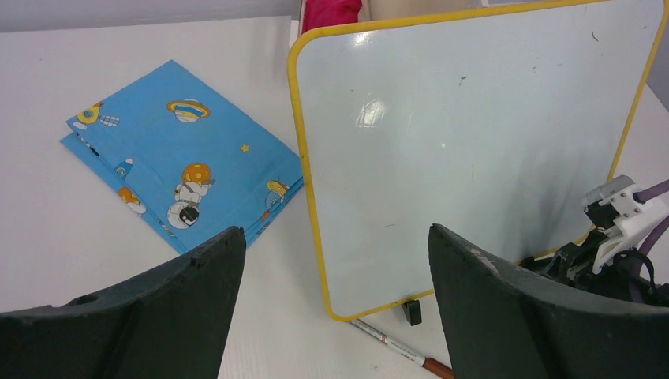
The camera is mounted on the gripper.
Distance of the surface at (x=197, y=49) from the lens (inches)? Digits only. 20.9
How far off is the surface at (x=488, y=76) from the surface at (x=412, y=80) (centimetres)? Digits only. 7.0
